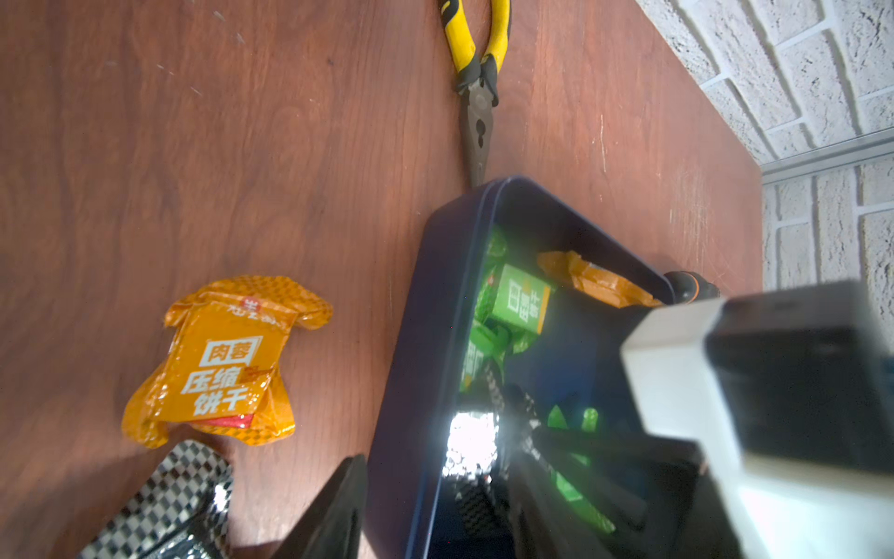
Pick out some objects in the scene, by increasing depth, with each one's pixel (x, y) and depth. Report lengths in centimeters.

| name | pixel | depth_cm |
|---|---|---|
| orange snack packet | [220, 373] | 11.1 |
| black white checkered packet | [181, 510] | 11.1 |
| dark blue box | [408, 452] | 14.3 |
| yellow black pliers | [476, 83] | 20.1 |
| green snack packet | [486, 294] | 20.3 |
| green snack packet | [484, 343] | 20.6 |
| green snack packet | [521, 301] | 21.5 |
| green snack packet | [522, 339] | 22.1 |
| orange snack packet | [569, 268] | 22.4 |

